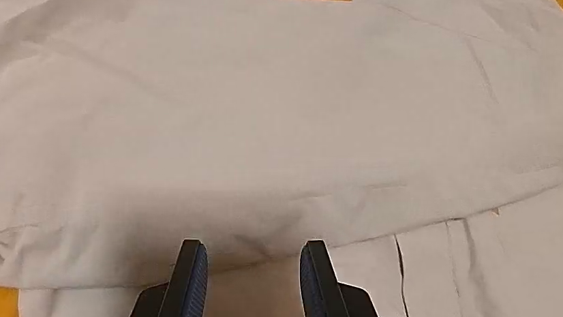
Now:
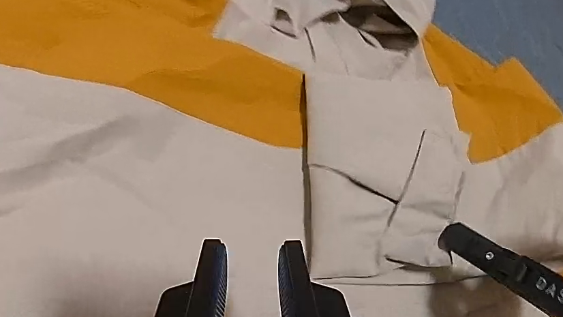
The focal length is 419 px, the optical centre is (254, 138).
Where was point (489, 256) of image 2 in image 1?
moved
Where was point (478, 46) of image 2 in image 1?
out of view
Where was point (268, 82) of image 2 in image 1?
out of view
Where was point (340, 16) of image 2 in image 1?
out of view
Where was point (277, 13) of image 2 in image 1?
out of view
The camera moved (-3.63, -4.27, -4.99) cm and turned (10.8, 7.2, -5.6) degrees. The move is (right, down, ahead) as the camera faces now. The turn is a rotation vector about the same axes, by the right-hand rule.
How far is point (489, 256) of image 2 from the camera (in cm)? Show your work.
In image 1: it moved, so can't triangulate
Depth by eye ≈ 20.1 cm
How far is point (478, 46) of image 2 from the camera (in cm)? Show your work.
In image 1: out of view, so can't triangulate
Depth by eye ≈ 49.2 cm
